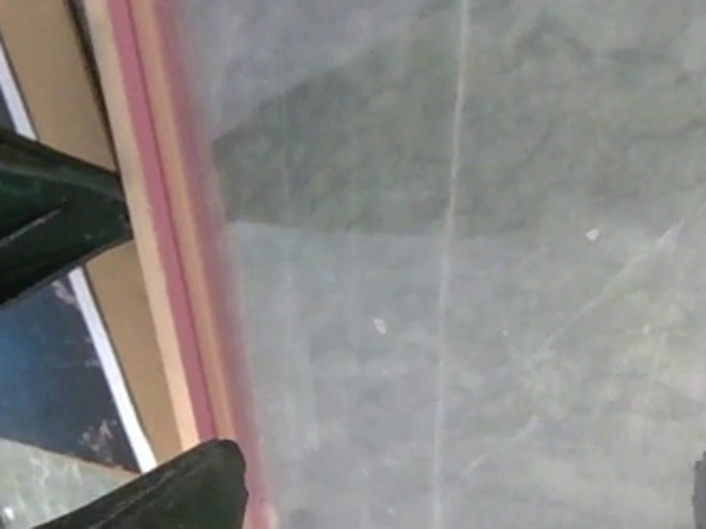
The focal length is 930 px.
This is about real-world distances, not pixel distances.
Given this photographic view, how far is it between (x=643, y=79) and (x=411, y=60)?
7.5 centimetres

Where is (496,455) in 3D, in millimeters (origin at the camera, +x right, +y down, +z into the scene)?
(47, 63, 295)

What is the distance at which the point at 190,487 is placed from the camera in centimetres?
12.8

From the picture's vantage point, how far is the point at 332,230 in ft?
1.053

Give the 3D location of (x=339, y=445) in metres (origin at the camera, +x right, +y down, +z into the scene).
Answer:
(-0.005, 0.071, 0.361)

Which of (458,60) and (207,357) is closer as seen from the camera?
(458,60)

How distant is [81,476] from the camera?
1.874 feet

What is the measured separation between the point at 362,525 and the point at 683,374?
177 millimetres

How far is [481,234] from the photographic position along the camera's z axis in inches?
10.65

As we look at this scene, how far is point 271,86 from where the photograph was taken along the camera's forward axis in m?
0.320

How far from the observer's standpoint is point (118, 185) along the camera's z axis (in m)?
0.371

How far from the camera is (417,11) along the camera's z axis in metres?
0.262

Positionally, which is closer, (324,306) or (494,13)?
(494,13)

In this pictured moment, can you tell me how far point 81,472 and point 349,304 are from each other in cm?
30.8

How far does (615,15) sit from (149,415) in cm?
32.0

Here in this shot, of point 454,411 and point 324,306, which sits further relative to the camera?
point 324,306

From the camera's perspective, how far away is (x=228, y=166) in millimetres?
352

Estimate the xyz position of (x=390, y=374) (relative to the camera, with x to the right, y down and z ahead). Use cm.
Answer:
(1.4, 3.9, 32.3)

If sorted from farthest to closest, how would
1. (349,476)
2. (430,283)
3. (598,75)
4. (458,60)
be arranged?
(349,476) → (430,283) → (458,60) → (598,75)

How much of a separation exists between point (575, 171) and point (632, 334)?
46mm

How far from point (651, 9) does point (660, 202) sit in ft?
0.150

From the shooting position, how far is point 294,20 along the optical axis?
0.989ft

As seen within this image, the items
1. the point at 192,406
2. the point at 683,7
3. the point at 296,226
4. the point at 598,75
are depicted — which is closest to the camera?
the point at 683,7
